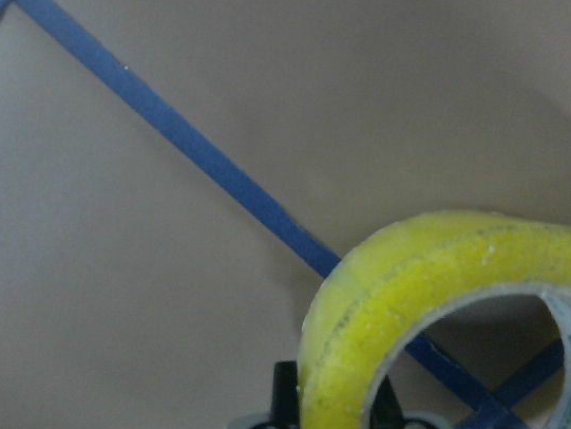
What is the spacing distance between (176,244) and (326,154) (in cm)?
6.7

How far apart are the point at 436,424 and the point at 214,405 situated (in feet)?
0.372

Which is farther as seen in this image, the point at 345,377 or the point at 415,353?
the point at 415,353

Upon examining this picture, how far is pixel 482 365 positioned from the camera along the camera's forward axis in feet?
0.613

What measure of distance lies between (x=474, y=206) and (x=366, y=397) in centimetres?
8.0

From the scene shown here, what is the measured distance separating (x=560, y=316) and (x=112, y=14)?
190 millimetres

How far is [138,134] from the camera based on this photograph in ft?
0.593

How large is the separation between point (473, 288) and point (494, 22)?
0.089 metres

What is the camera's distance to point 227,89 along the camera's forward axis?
0.173m

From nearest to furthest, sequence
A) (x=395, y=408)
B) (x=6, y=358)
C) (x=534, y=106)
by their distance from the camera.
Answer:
(x=395, y=408), (x=534, y=106), (x=6, y=358)

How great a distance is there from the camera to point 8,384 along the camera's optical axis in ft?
0.706

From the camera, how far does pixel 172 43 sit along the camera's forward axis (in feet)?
0.562

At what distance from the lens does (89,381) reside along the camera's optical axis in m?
0.210

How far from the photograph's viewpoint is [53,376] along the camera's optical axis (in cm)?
21.2

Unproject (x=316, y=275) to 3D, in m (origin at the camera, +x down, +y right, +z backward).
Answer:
(0.023, 0.012, -0.186)

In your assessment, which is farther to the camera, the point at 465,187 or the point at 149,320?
the point at 149,320

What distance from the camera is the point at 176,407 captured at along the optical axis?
8.19 inches

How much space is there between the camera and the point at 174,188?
0.604ft

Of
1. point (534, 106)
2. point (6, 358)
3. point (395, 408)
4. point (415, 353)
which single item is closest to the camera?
point (395, 408)

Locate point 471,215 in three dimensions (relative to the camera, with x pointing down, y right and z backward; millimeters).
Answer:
(0, 63, -167)

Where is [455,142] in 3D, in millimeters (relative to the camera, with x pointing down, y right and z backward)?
(-25, 58, -168)

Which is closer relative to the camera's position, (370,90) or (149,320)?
(370,90)

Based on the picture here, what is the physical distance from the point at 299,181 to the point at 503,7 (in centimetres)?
8.7
